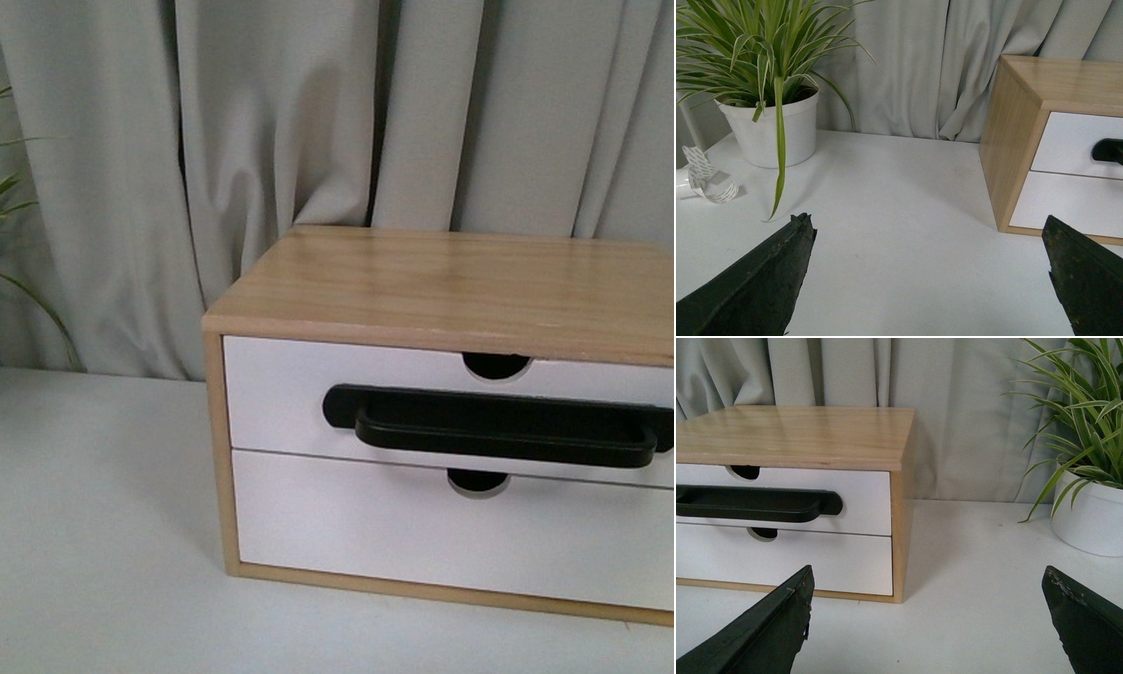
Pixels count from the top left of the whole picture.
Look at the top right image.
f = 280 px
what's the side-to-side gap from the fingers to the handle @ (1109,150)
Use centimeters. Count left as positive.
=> -23.2
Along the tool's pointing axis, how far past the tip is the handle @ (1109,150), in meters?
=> 0.208
